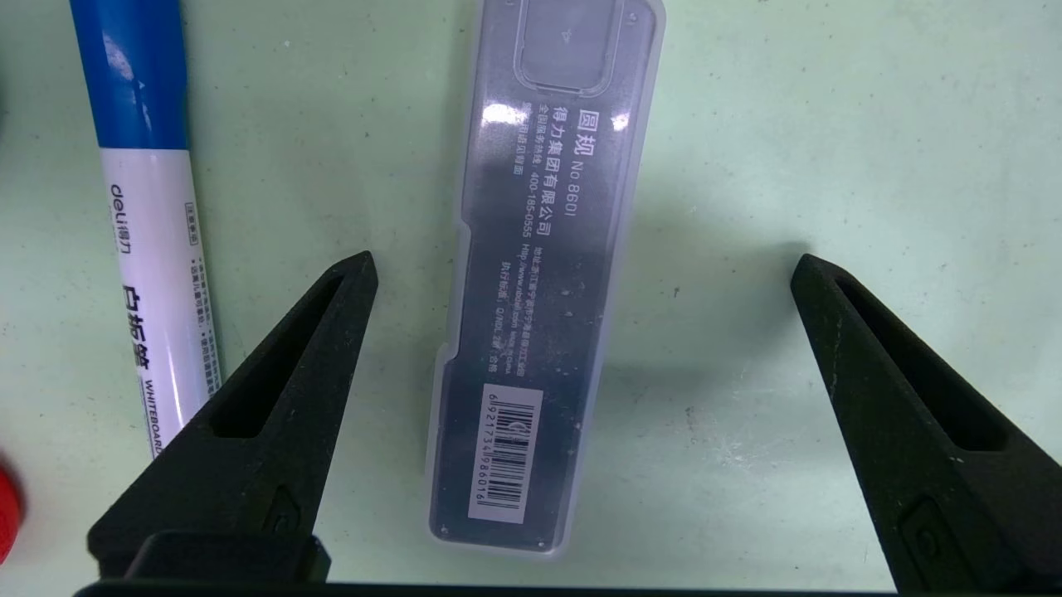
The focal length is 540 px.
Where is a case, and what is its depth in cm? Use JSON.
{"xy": [538, 332], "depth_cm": 11.1}
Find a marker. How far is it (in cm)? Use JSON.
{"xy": [153, 248], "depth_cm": 10.8}
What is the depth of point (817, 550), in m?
0.137
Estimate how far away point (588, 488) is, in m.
0.134
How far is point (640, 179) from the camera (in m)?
0.116
